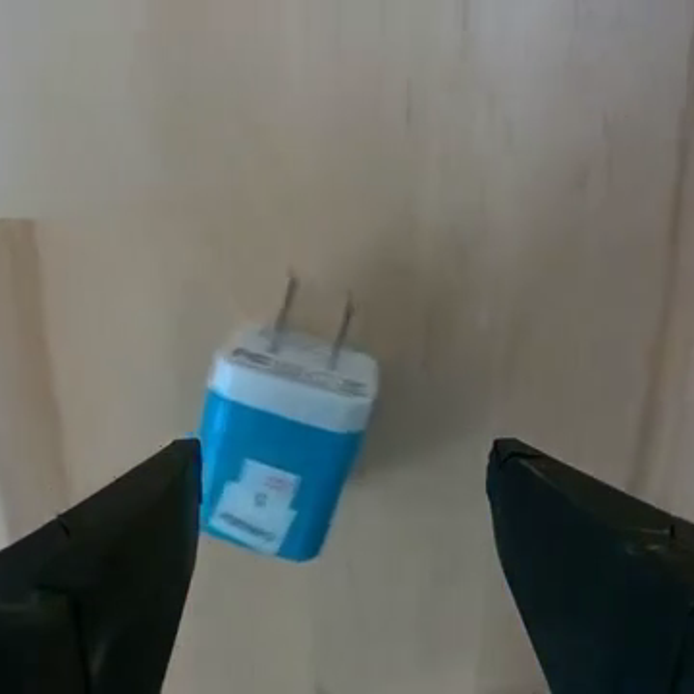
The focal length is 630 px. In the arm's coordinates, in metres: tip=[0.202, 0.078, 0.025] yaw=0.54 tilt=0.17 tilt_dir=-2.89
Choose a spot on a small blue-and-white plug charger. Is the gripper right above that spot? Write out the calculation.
Small blue-and-white plug charger: pixel (292, 384)
Where the gripper would land: (351, 443)
Offset right in the image ≈ -0.012 m
Offset up in the image ≈ 0.012 m
Image right, in the arm's axes = (cos(yaw), sin(yaw)) = (cos(0.54), sin(0.54)) = (0.858, 0.514)
Image up, in the arm's axes = (-sin(yaw), cos(yaw)) = (-0.514, 0.858)
Move = offset right × image right + offset up × image up = -0.012 × (0.858, 0.514) + 0.012 × (-0.514, 0.858) = (-0.016, 0.004) m
Goal = tip + move = (0.202, 0.078) + (-0.016, 0.004) = (0.186, 0.082) m
Distance to move = √((-0.016)² + 0.004²) = 0.016 m
Lined up (within 0.02 m)? 0.016 < 0.02, so yes
